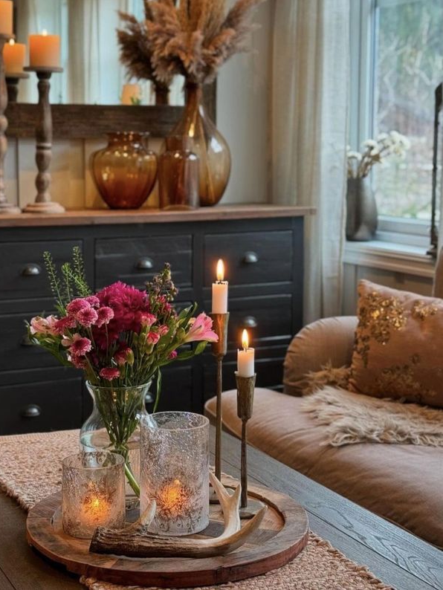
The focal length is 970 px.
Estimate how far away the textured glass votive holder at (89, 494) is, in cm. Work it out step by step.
Edge pixels: (89, 451), (89, 539)
Actual size ≈ 14.2 cm
Size in pixels = 539 - 451 = 88 px
Depth = focal length · actual size / size in pixels = 970 · 14.2 / 88 = 156.5 cm
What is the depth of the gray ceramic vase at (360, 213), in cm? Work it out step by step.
Edge pixels: (361, 178), (360, 241)
Actual size ≈ 25.0 cm
Size in pixels = √((361 - 360)² + (241 - 178)²) = 63 px
Depth = focal length · actual size / size in pixels = 970 · 25.0 / 63 = 384.9 cm
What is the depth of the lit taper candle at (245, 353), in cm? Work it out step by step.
Edge pixels: (245, 328), (245, 378)
Actual size ≈ 7.8 cm
Size in pixels = 378 - 328 = 50 px
Depth = focal length · actual size / size in pixels = 970 · 7.8 / 50 = 151.3 cm
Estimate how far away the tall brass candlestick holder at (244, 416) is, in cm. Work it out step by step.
Edge pixels: (245, 376), (247, 519)
Actual size ≈ 22.7 cm
Size in pixels = √((247 - 245)² + (519 - 376)²) = 143 px
Depth = focal length · actual size / size in pixels = 970 · 22.7 / 143 = 154.0 cm
